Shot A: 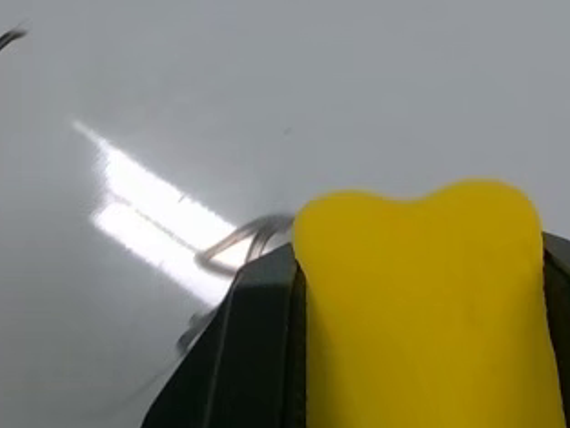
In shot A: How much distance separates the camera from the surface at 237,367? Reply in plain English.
It's roughly 7.2 cm from the lens.
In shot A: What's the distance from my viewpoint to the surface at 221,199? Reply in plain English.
It's 12.5 cm away.
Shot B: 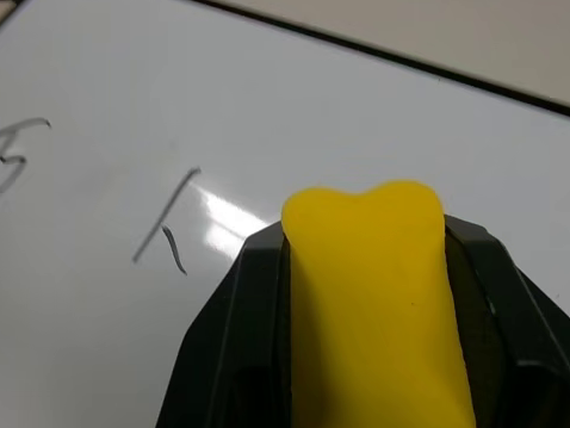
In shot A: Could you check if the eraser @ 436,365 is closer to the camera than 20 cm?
Yes.
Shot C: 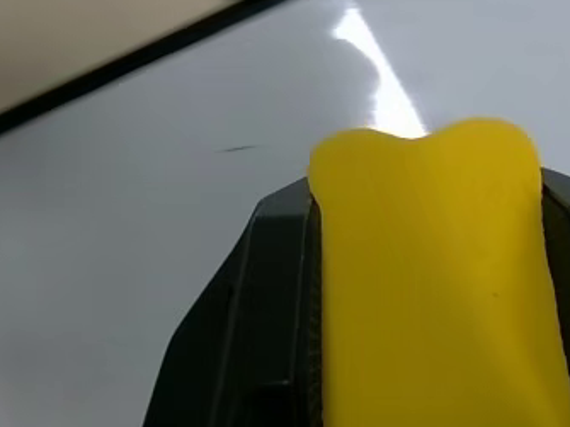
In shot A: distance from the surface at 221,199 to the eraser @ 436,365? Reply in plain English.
Roughly 5.3 cm.
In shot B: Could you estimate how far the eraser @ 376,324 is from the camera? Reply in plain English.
8.4 cm from the camera.
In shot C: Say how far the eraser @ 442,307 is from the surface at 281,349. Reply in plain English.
It's about 2.3 cm.
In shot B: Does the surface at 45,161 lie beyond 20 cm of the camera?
No.
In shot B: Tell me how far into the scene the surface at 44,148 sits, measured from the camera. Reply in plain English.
Its depth is about 17.6 cm.
